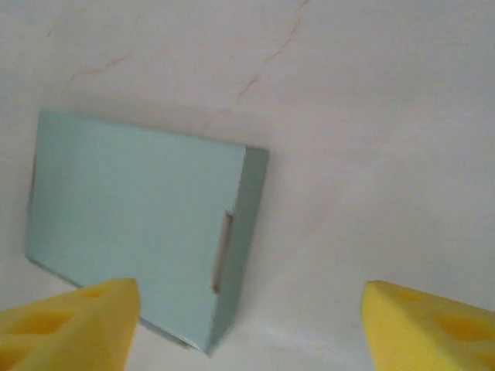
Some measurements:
(1) How far to the left or right of where the gripper is pointing is the box at 131,224?
A: 3.3 in left
B: 3.3 in right
Solution: A
(2) What's the remaining forward stroke to the box at 131,224?
A: 6.8 in
B: 2.9 in
C: 4.4 in
D: 1.9 in
Solution: C
